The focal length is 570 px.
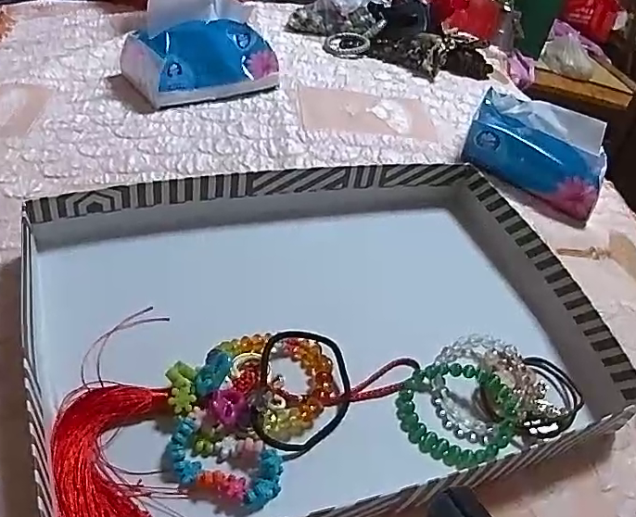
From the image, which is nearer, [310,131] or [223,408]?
[223,408]

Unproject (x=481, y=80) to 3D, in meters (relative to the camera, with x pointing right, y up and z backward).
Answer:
(0.227, 0.240, -0.723)

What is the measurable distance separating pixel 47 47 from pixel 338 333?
1.667 ft

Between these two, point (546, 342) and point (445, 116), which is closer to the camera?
point (546, 342)

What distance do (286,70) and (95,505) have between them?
509 millimetres

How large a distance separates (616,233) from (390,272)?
0.886 feet

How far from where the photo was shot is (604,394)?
0.323 metres

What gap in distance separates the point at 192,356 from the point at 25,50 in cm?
49.2

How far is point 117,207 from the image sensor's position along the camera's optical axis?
34.8 centimetres

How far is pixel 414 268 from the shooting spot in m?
0.384

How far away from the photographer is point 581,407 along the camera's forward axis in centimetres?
32.4

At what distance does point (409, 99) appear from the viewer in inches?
23.99

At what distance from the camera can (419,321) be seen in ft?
1.137

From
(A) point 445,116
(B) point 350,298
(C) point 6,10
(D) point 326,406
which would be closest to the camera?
(D) point 326,406

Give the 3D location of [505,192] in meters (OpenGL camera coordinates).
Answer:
(0.172, 0.063, -0.498)

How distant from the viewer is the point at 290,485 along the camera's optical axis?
0.250 meters

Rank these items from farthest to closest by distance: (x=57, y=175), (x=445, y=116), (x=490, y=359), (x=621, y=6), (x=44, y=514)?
(x=621, y=6) > (x=445, y=116) > (x=57, y=175) > (x=490, y=359) > (x=44, y=514)

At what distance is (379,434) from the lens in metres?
0.282

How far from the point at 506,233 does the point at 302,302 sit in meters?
0.174

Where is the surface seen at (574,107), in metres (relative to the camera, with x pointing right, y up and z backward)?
(0.972, 0.576, -1.932)

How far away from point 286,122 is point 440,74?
0.945 feet

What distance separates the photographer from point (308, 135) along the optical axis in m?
0.503
